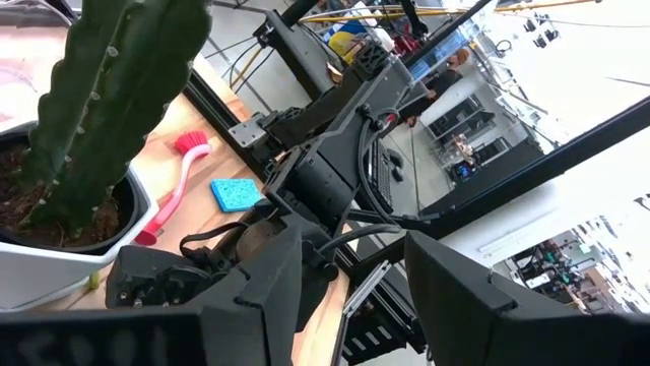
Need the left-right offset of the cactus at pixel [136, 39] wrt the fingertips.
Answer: Left by 11.4 centimeters.
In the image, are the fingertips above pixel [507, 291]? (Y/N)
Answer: Y.
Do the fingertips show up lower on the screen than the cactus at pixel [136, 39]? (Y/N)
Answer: Y.
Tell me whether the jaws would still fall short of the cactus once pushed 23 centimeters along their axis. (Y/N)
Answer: N.
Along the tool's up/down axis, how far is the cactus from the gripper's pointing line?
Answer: Up by 7.0 centimeters.
